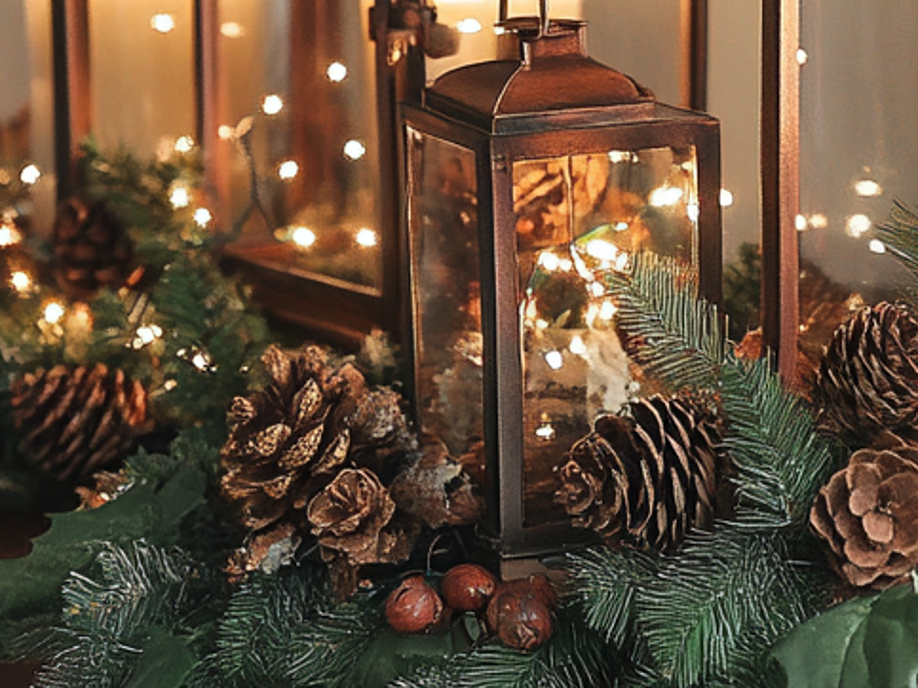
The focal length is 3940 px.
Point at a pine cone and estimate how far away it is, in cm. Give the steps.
Location: (297, 434)
Endpoints: (240, 516), (350, 360)
Apparent size = √((350 − 240)² + (516 − 360)²) = 191 px
Physical size ≈ 6.4 cm
Depth = focal length × physical size ÷ apparent size = 3940 × 6.4 ÷ 191 = 132.0 cm
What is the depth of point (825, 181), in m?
1.337
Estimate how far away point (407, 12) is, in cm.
146.6
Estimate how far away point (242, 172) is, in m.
1.609
